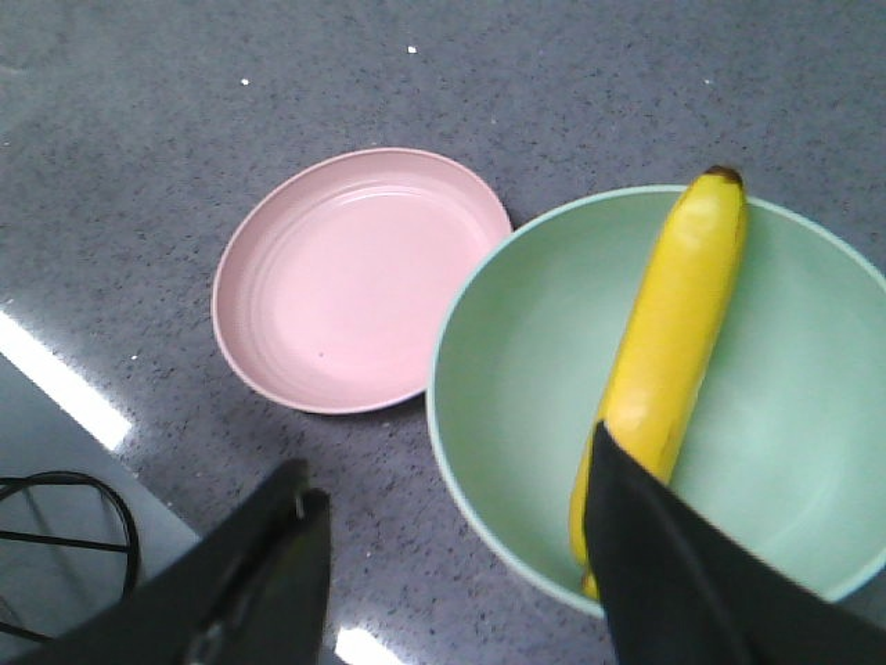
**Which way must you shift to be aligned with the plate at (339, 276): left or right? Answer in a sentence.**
Aligning the TCP with the plate at (339, 276) requires a shift to the left.

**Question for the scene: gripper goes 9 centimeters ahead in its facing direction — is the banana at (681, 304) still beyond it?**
Yes.

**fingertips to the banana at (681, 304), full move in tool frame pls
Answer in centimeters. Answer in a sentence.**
The gripper should go 10.1 centimeters to the right, 2.8 centimeters down and 18.2 centimeters forward.

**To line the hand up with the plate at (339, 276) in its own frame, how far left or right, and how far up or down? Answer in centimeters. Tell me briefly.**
Move 7.2 centimeters to the left and 6.4 centimeters down.

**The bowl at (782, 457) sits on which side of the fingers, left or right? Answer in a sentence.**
For alignment with the bowl at (782, 457), the direction of travel is right.

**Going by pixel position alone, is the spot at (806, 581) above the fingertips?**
No.

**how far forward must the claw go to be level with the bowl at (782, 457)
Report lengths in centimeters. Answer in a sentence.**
Depth-wise, along the approach, the bowl at (782, 457) lies in front of the fingers by 18.3 centimeters.

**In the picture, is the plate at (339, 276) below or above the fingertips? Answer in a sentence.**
The plate at (339, 276) appears above the fingertips in the picture.

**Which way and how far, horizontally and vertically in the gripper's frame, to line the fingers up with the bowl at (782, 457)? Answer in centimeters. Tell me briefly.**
It's 15.8 centimeters to the right and 10.5 centimeters down.

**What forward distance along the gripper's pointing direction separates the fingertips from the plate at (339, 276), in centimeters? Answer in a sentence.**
The remaining forward travel before the fingers are even with the plate at (339, 276) is 33.9 centimeters.

